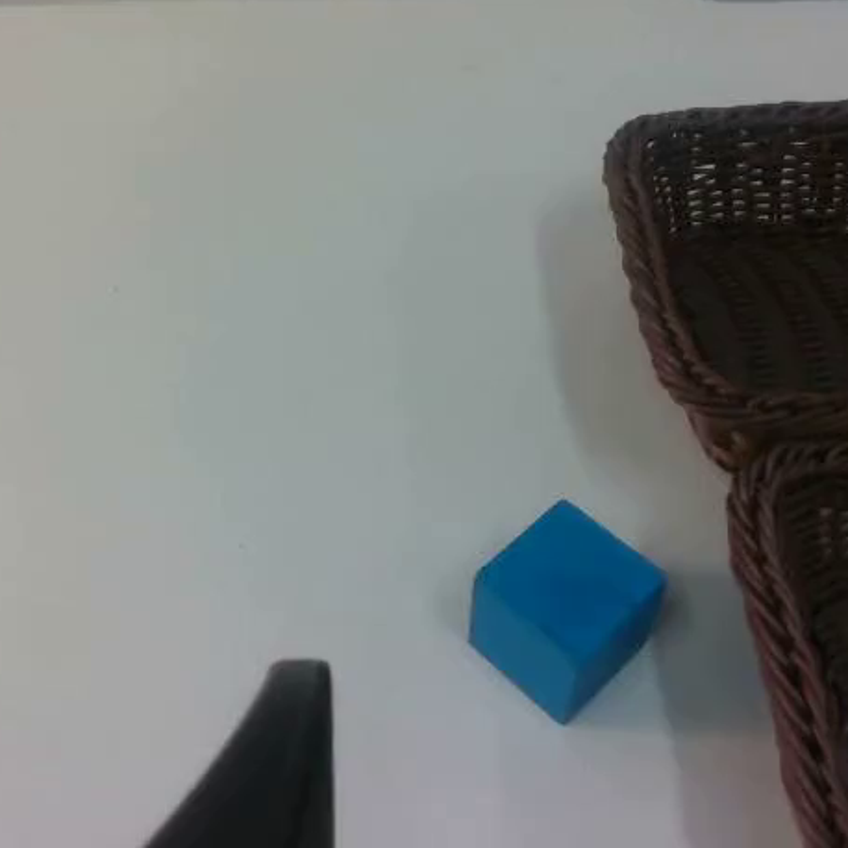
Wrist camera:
Let me know the depth of the blue cube.
A) 1.064 m
B) 0.393 m
C) 0.239 m
D) 0.647 m
=> B)
The blue cube width?
A) 0.063 m
B) 0.042 m
=> A)
